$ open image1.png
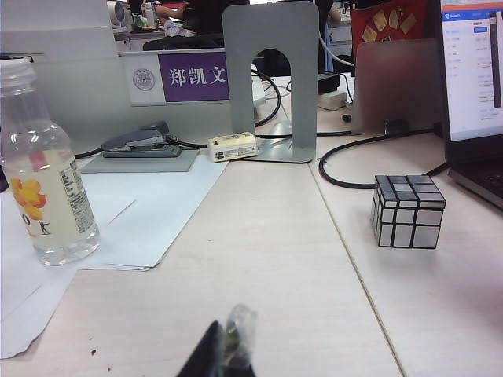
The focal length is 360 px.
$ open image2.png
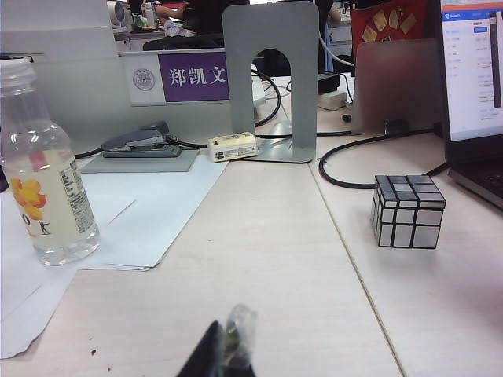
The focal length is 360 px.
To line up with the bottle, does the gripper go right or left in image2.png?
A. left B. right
A.
